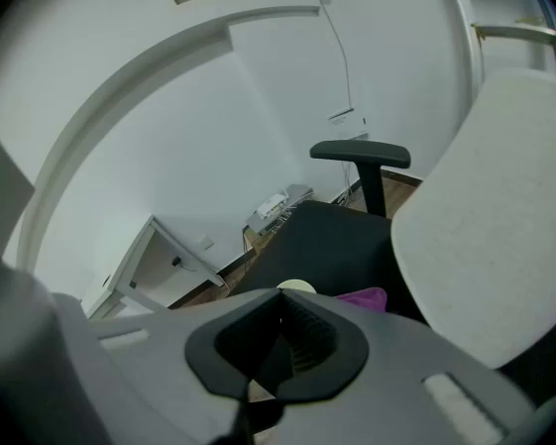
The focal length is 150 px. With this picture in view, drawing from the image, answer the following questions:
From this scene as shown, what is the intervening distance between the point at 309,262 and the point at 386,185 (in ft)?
3.765

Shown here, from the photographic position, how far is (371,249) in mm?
311

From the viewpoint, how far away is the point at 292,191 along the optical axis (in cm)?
91.5

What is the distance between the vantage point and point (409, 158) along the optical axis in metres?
0.234

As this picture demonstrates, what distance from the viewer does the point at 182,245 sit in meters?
0.921

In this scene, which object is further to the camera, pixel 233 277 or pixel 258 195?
pixel 233 277

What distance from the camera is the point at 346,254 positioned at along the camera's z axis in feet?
1.095

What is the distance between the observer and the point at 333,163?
100.0 cm

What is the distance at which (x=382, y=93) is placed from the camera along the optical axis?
1.994 feet

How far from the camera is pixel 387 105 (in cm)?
64.3

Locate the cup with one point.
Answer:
[295, 286]

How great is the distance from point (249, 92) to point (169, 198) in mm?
759

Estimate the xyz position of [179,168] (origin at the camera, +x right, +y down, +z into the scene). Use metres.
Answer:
(-0.548, -0.293, 0.716)

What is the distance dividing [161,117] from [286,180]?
85.0cm

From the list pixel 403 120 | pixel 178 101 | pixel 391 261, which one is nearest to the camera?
pixel 391 261

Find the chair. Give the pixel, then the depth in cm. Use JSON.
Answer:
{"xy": [328, 244], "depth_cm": 37.3}

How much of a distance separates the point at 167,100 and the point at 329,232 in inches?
37.95

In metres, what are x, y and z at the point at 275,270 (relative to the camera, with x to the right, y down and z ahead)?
(-0.008, 0.128, 0.391)
